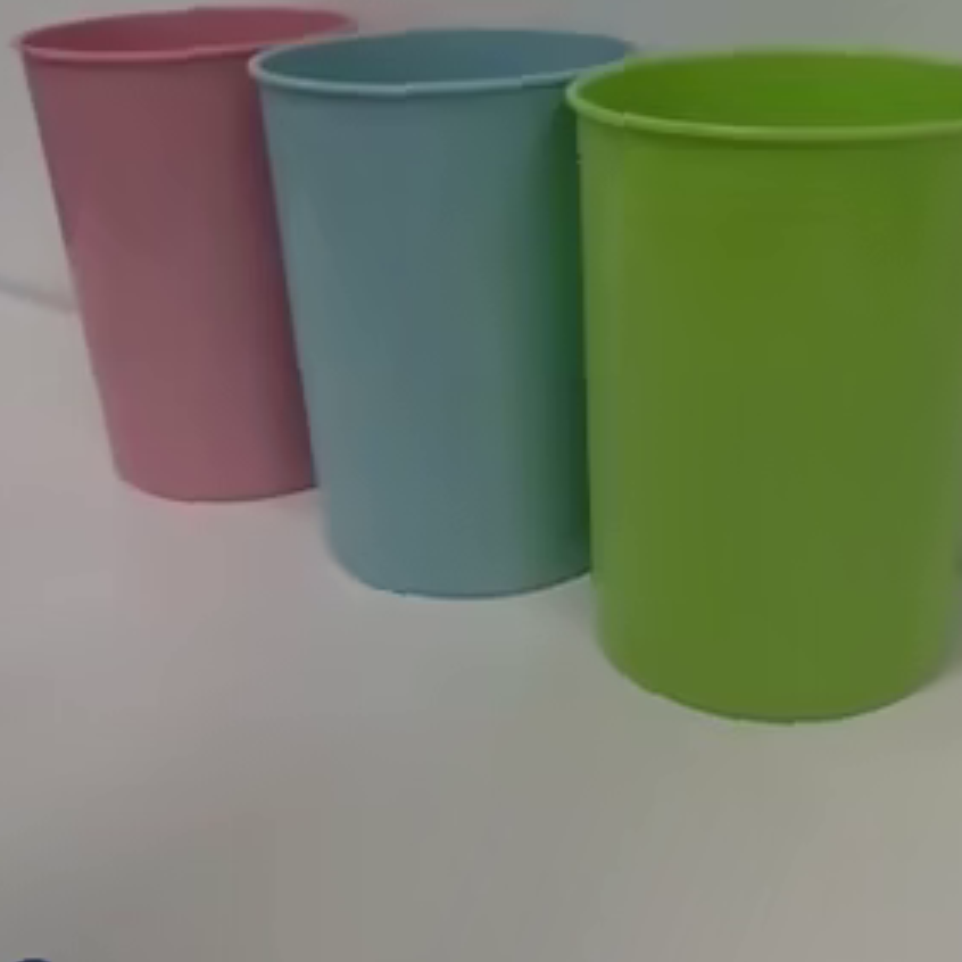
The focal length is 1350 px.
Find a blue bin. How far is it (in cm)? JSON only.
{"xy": [448, 305], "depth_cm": 53.5}
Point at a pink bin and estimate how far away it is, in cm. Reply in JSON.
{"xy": [182, 257], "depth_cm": 62.8}
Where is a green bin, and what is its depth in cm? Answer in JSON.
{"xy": [789, 390], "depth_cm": 44.9}
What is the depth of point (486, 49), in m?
0.62
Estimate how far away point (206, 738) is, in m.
0.52
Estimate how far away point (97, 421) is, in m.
0.80
